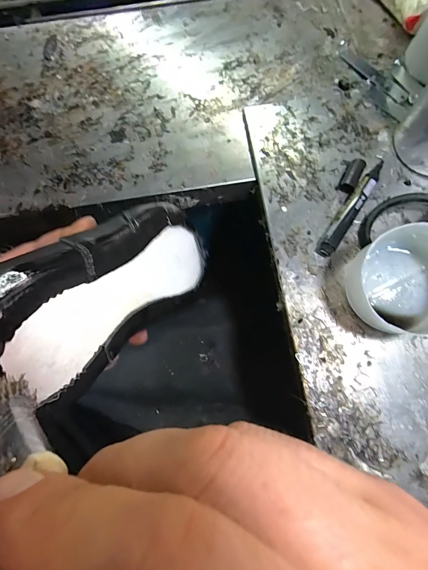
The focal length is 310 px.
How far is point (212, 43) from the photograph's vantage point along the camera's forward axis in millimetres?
411

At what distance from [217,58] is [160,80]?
0.08 meters

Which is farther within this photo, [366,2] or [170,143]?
[366,2]

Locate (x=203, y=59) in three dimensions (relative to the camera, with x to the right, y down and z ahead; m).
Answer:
(-0.013, -0.298, 0.407)

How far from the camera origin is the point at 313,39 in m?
0.41

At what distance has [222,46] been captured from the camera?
40.9cm

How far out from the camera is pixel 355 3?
1.398 ft

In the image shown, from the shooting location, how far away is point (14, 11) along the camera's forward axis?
532 mm

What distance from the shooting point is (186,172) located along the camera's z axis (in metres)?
0.36

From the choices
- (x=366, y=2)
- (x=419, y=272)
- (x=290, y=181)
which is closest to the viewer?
(x=419, y=272)

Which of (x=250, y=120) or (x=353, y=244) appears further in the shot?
(x=250, y=120)

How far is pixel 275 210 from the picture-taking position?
0.34 meters

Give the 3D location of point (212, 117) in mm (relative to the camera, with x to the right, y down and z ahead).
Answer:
(-2, -207, 381)

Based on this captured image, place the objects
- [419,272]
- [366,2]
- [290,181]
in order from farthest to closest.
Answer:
[366,2], [290,181], [419,272]

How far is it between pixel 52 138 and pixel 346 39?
394 mm

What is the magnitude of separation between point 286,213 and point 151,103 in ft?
0.73

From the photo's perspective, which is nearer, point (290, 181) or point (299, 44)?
point (290, 181)

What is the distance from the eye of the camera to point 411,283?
30.1 cm

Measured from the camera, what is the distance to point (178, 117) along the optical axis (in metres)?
0.38

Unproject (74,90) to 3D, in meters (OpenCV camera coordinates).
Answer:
(-0.182, -0.254, 0.402)

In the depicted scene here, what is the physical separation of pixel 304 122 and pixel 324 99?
0.04 m

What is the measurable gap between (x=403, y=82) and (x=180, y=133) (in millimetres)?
291

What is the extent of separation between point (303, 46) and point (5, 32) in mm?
418
